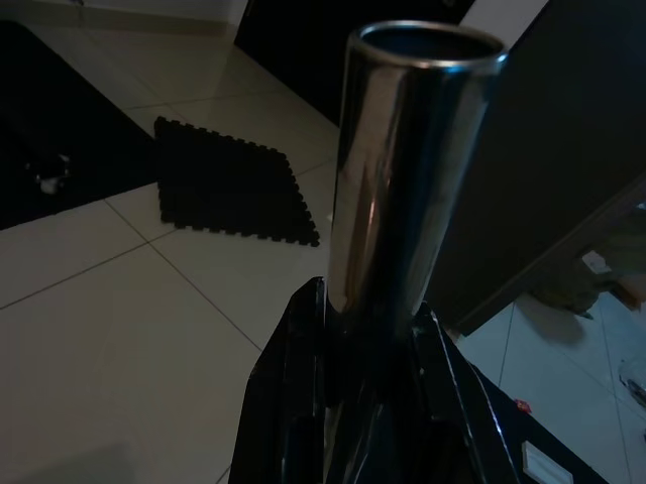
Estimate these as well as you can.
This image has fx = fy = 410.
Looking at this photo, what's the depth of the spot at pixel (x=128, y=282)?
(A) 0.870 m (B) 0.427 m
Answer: A
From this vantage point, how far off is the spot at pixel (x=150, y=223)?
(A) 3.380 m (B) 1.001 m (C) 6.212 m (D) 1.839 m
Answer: B
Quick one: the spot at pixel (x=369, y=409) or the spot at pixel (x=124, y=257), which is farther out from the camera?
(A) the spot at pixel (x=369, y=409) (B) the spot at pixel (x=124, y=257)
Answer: B
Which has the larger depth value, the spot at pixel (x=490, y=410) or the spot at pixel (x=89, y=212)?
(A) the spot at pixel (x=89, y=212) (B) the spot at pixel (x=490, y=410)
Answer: A
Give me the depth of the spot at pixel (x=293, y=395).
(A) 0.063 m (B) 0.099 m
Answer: A
